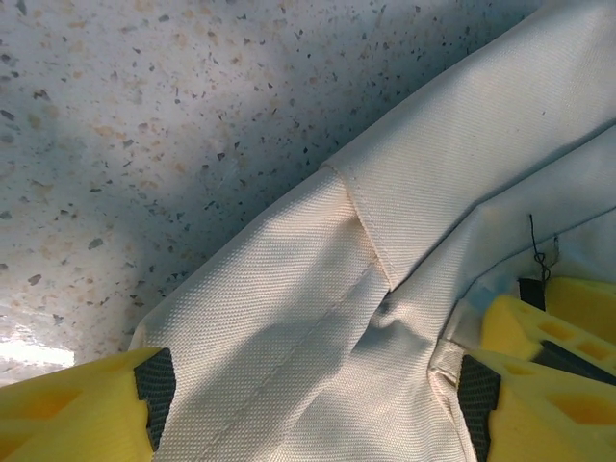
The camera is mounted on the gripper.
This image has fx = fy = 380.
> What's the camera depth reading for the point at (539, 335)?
Depth: 127 mm.
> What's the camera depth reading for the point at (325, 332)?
Depth: 125 mm.
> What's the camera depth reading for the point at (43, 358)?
Depth: 118 mm.
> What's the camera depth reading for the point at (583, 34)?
Depth: 149 mm.
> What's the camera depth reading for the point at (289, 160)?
Depth: 149 mm.
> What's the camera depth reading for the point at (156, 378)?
Depth: 86 mm.
